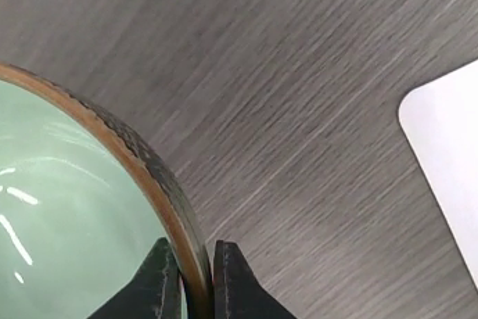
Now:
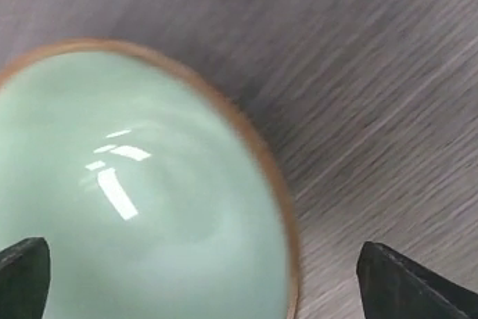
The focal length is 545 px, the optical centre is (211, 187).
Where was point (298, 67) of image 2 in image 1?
[256, 87]
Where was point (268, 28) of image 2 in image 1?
[232, 57]
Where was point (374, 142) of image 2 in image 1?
[316, 144]
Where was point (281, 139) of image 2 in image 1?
[244, 144]
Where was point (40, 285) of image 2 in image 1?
on the gripper
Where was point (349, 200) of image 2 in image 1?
[299, 191]
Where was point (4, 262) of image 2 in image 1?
on the gripper
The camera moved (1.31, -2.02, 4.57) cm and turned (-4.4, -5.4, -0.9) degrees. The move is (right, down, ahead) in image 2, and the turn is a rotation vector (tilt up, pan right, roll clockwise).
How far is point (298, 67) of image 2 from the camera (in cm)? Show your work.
Match in image 1: (256, 87)
Lens distortion: small
With the camera's turn undone = (256, 87) rotated by (4.4, 5.4, 0.9) degrees = (312, 43)
Disparity in y = 43 - 67 = -24 px
Pixels from centre = 43 - 187 = -144 px
Depth = (focal length * move down - pixels from centre * move ahead) / disparity = (545 * (-2.02) - (-144) * 4.57) / (-24) = (-1100.9 - (-658.08)) / (-24) = -442.82 / (-24) = 18.5 cm
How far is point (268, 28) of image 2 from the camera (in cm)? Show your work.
Match in image 1: (232, 57)
Lens distortion: small
With the camera's turn undone = (232, 57) rotated by (4.4, 5.4, 0.9) degrees = (287, 11)
Disparity in x = 287 - 268 = 19 px
Pixels from centre = 287 - 211 = 76 px
Depth = (focal length * move right - pixels from centre * move ahead) / disparity = (545 * 1.31 - 76 * 4.57) / 19 = (713.95 - 347.32) / 19 = 366.63 / 19 = 19.3 cm
